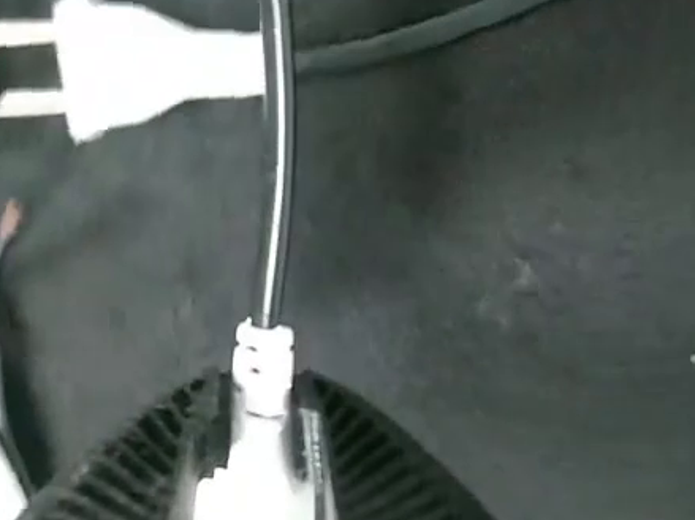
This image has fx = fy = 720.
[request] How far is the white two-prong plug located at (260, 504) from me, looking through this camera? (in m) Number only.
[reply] 0.123
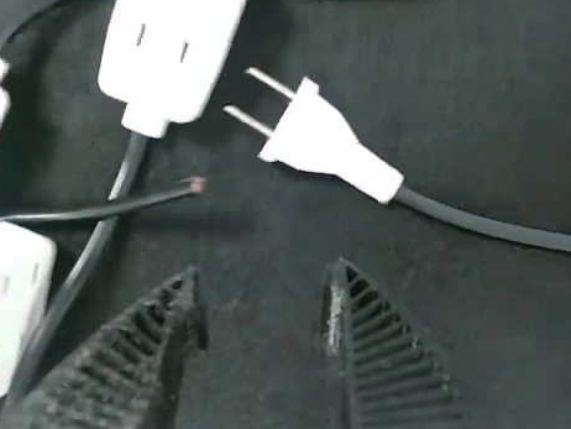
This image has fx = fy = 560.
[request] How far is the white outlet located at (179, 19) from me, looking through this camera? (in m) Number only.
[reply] 0.142
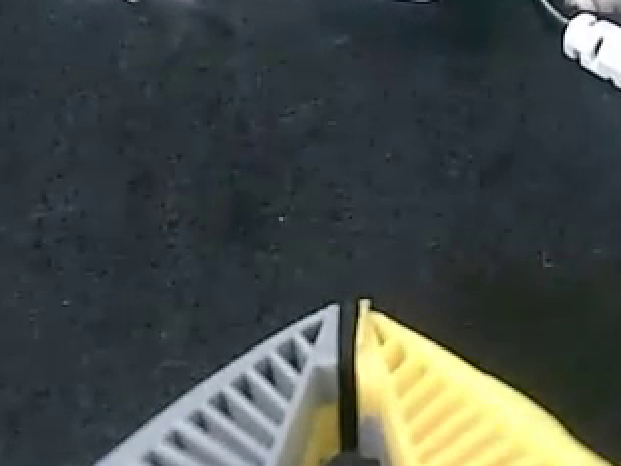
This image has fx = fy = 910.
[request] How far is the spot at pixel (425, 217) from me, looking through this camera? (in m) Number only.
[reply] 0.160
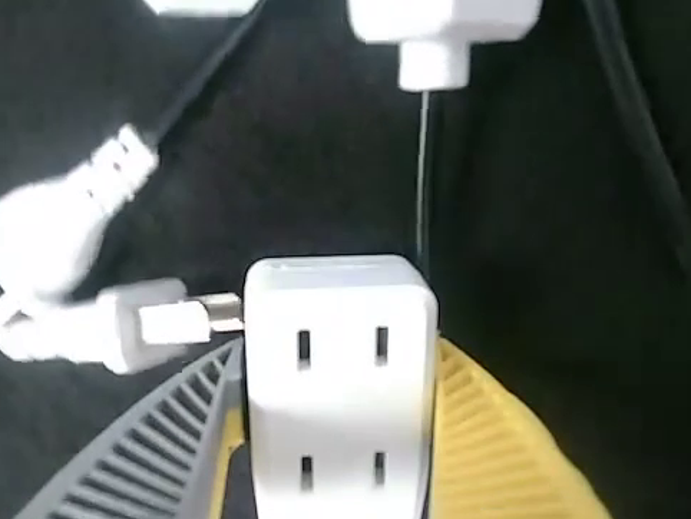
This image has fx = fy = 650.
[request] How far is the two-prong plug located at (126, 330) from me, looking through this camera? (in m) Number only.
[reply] 0.115
